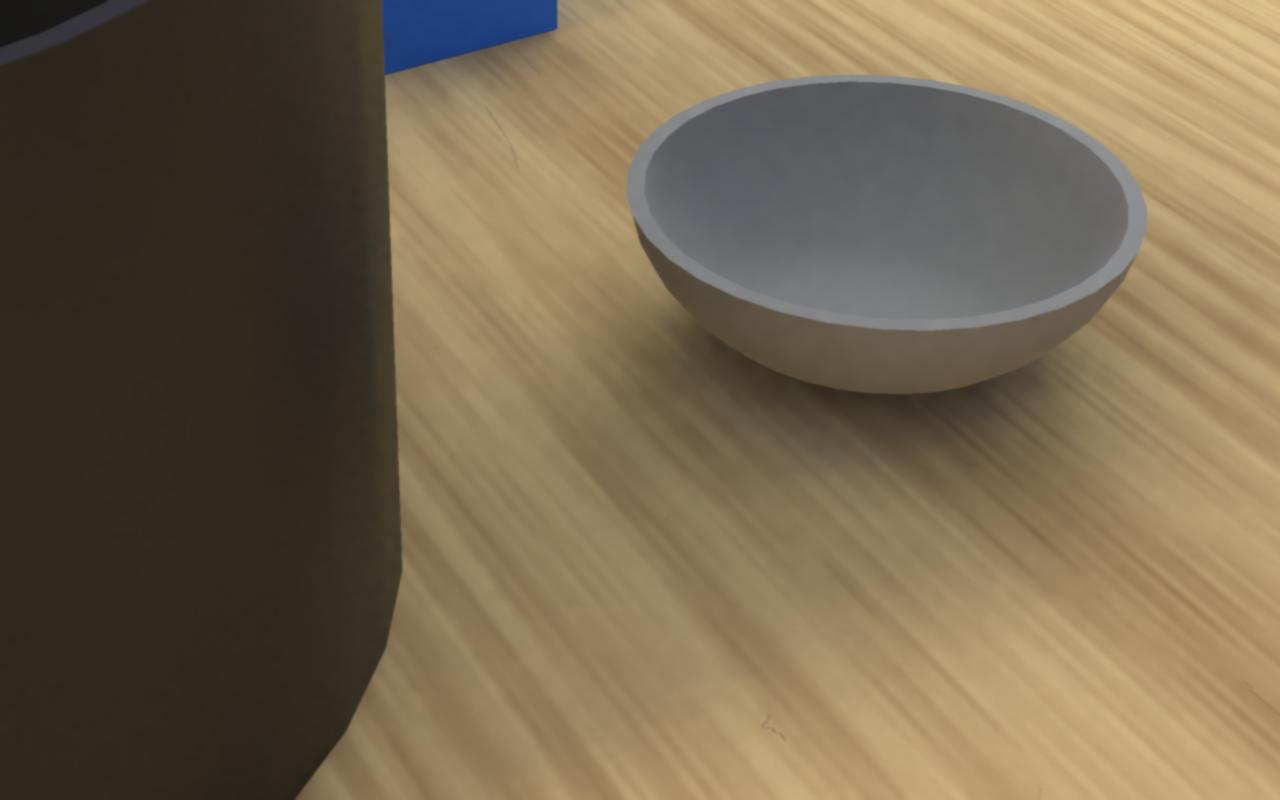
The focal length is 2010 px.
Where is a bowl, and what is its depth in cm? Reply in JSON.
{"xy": [884, 228], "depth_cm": 37.0}
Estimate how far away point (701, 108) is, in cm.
36.0
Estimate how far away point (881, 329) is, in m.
0.302
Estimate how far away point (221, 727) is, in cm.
23.7
